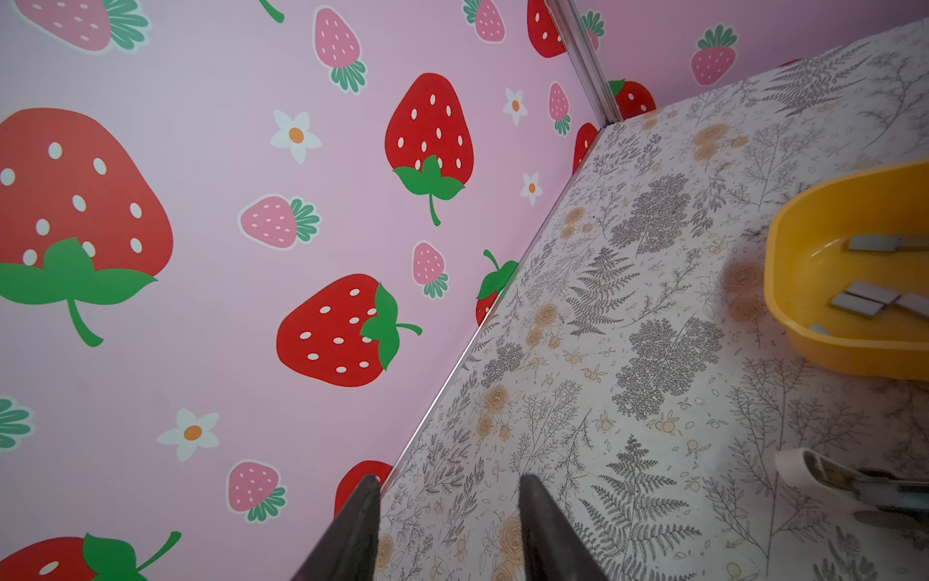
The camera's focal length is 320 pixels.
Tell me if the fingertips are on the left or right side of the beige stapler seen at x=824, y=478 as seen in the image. left
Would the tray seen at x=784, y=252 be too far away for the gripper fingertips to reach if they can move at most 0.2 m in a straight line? yes
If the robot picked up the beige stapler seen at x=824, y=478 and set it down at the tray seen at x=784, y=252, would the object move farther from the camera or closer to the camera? farther
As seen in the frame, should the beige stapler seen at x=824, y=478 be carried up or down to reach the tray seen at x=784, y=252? up
